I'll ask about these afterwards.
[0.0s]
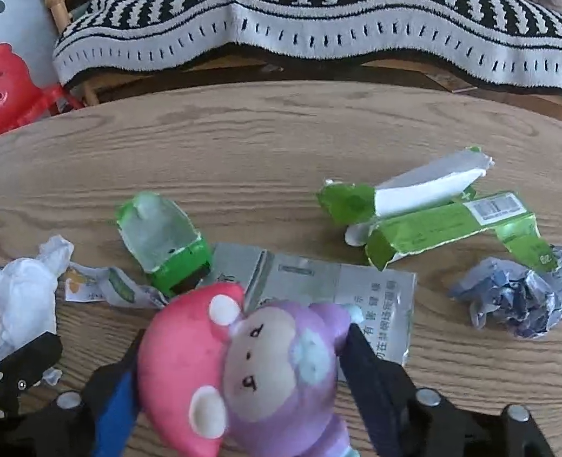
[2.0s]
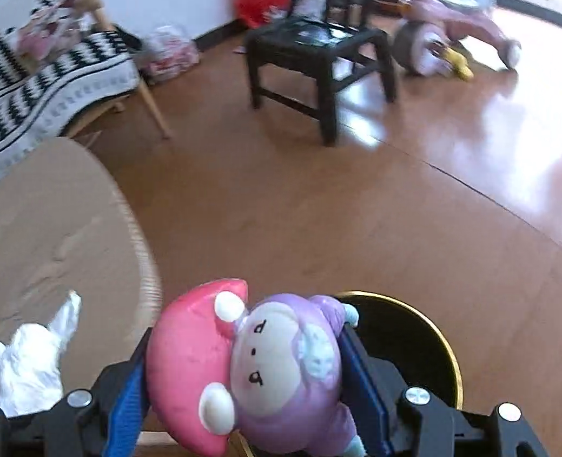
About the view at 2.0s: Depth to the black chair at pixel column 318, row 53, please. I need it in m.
Approx. 0.796 meters
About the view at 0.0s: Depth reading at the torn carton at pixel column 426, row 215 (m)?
Approx. 0.142 meters
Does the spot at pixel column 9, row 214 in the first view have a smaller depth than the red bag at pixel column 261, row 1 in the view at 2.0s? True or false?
True
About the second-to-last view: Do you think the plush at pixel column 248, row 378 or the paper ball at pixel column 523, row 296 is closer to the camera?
The plush
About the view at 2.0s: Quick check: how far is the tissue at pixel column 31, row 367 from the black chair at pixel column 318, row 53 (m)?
Approx. 0.893 meters
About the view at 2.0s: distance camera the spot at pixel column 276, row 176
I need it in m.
Approx. 0.927 meters
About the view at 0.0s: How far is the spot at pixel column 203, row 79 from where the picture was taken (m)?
Approx. 0.794 meters
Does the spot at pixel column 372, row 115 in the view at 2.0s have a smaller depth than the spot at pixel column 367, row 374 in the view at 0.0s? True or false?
False
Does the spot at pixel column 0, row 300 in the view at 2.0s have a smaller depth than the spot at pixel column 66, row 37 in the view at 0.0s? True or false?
True
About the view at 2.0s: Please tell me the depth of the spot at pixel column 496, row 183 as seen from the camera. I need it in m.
Approx. 0.751 meters
